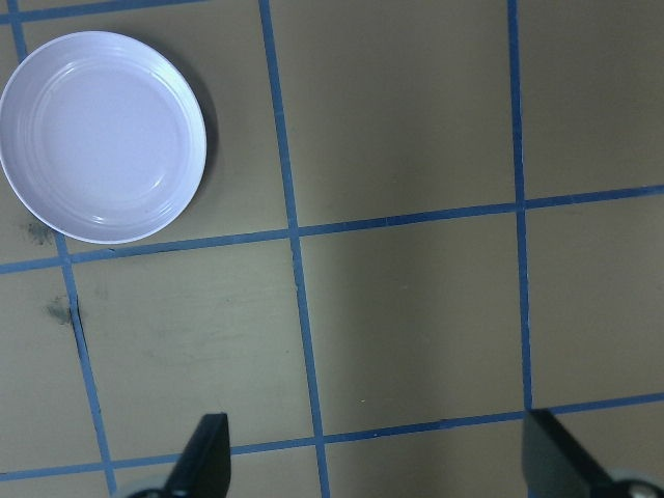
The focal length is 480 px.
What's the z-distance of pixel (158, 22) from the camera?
Roughly 46.4 cm.
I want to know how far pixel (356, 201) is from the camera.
Roughly 50.0 cm.
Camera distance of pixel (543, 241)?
Roughly 51.3 cm.
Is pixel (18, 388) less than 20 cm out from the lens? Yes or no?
No.
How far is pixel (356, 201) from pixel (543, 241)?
Roughly 20.5 cm.
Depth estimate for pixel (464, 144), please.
Roughly 49.3 cm.
